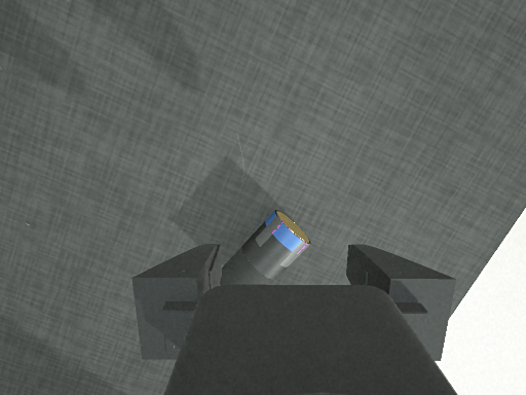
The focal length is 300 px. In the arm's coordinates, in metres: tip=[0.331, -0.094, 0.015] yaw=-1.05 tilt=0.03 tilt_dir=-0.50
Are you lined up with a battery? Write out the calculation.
Battery: at (266, 252)
Going straight down, the gripper lands at: (279, 233)
Offset right in the image ≈ -0.008 m
Offset up in the image ≈ -0.013 m
Image right, in the arm's axes = (cos(yaw), sin(yaw)) = (cos(-1.05), sin(-1.05)) = (0.498, -0.867)
Image up, in the arm's axes = (-sin(yaw), cos(yaw)) = (0.867, 0.498)
Move = offset right × image right + offset up × image up = -0.008 × (0.498, -0.867) + (-0.013) × (0.867, 0.498) = (-0.015, 0.000) m
New position = tip + move = (0.331, -0.094) + (-0.015, 0.000) = (0.316, -0.094) m
Length of the move = √((-0.015)² + 0.000²) = 0.015 m
Lined up (within 0.02 m)? 0.015 < 0.02, so yes
